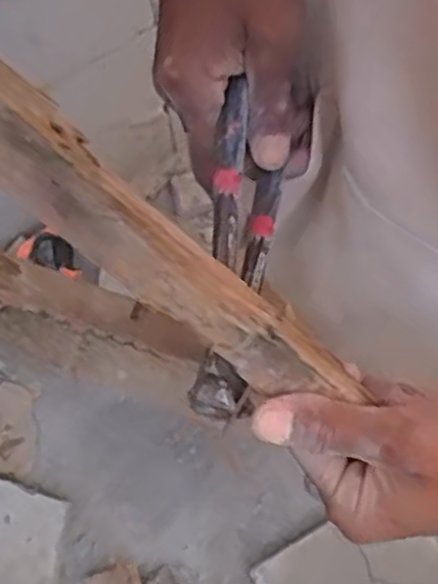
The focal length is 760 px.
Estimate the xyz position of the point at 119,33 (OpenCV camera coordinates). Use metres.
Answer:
(-0.134, -0.350, 1.064)

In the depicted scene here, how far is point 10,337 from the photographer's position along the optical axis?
0.459 metres

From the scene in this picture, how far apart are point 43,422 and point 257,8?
1125 millimetres

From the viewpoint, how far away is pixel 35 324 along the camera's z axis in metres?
0.456

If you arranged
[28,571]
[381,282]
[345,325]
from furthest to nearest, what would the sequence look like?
1. [28,571]
2. [345,325]
3. [381,282]

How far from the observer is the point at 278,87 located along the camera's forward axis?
1.251 feet

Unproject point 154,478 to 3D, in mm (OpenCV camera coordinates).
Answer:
(-120, 345, 1396)

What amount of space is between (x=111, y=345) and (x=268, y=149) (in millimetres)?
157

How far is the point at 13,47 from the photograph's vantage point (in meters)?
0.930

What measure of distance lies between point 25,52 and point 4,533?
77.3 cm

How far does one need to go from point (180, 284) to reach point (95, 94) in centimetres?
83.1

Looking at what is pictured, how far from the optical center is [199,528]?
1382mm

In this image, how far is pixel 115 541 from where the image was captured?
136.2 cm

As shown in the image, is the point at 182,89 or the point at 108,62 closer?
the point at 182,89

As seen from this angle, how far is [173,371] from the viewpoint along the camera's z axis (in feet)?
1.563

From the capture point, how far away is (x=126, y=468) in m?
1.381

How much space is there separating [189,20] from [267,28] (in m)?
0.036

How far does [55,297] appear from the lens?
476 mm

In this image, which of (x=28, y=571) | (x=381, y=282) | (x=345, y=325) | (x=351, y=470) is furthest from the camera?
(x=28, y=571)

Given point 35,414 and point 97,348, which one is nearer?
point 97,348

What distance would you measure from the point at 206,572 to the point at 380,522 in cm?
109.0

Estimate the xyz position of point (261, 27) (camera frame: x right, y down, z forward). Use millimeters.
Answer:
(20, -123, 363)
